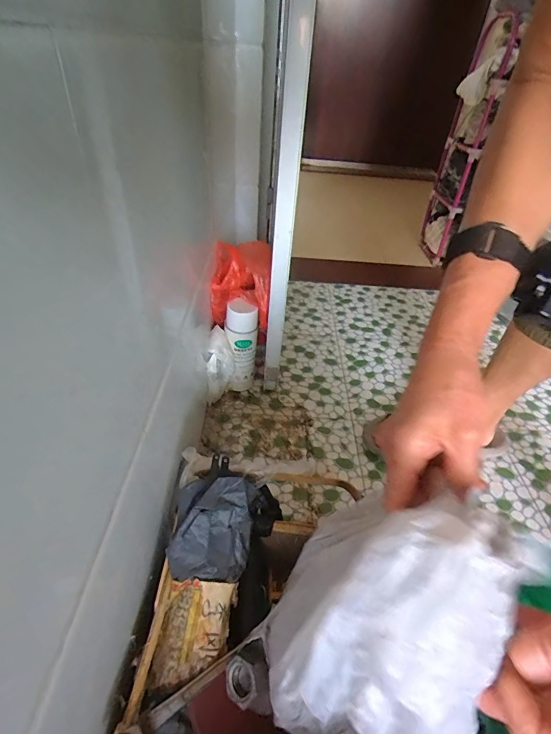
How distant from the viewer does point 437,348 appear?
0.892ft

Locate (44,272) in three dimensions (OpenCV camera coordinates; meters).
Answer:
(-0.333, -0.137, 0.555)

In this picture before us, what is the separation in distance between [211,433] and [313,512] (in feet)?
0.82

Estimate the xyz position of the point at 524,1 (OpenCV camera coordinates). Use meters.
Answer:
(0.710, -1.044, 1.096)

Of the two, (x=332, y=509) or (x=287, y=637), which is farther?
(x=332, y=509)

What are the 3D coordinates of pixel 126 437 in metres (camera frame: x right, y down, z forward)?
(-0.316, 0.150, 0.814)

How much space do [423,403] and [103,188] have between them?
0.57 m

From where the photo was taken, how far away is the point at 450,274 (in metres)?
0.29

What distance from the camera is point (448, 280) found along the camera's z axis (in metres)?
0.29

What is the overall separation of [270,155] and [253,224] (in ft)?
0.67

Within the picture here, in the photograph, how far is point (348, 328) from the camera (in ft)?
3.58

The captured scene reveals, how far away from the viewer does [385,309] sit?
119.3cm

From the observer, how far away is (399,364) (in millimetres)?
978

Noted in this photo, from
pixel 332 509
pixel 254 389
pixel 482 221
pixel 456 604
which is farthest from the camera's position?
pixel 254 389

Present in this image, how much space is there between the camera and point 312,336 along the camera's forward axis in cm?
104.8

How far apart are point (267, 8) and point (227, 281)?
2.326 ft

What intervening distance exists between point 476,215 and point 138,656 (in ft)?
1.57

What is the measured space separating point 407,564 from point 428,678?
6.0cm

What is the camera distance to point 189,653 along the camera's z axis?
1.221ft

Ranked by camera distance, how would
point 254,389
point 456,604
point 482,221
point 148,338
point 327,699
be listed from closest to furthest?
point 456,604, point 327,699, point 482,221, point 148,338, point 254,389

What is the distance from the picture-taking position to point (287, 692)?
26.4 cm

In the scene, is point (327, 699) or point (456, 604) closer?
point (456, 604)
